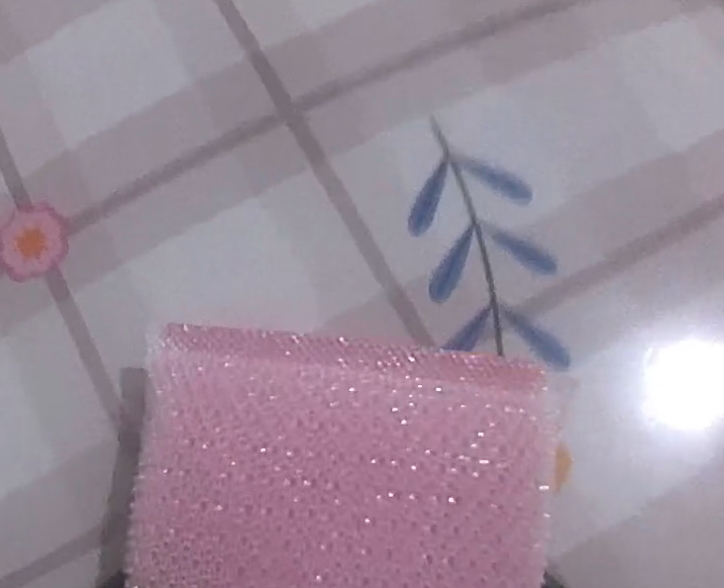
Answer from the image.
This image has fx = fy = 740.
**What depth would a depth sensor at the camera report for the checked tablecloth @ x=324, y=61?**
Depth: 7.4 inches.

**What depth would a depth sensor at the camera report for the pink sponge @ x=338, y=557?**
Depth: 4.5 inches.

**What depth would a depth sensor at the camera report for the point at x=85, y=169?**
Depth: 7.0 inches.

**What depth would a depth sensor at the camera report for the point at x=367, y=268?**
Depth: 6.8 inches.

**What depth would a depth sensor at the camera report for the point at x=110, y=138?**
Depth: 7.1 inches.

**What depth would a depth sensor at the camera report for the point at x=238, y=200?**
Depth: 7.0 inches.

